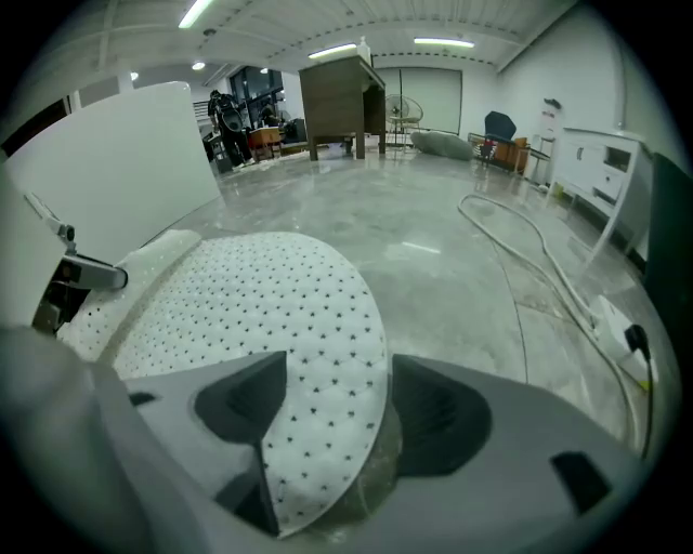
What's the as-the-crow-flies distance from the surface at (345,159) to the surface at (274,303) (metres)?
It comes to 1.305 m.
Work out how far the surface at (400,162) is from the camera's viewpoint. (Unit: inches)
Close to 34.9 in.
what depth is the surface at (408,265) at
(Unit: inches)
Depth: 7.2 in.
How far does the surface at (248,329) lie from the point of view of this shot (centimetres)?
13.4 cm or so.
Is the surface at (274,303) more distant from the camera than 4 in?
yep
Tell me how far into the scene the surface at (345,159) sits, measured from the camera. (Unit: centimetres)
About 108.5 cm from the camera.
